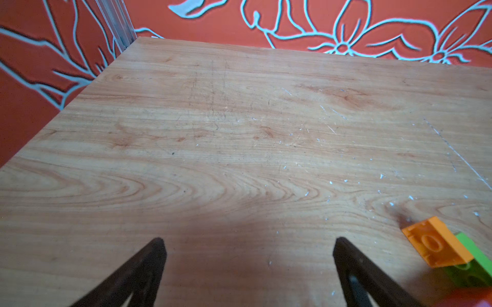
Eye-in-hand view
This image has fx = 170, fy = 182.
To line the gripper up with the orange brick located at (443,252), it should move 0.16 m to the right and 0.05 m down.
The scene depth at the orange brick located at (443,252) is 0.14 m.
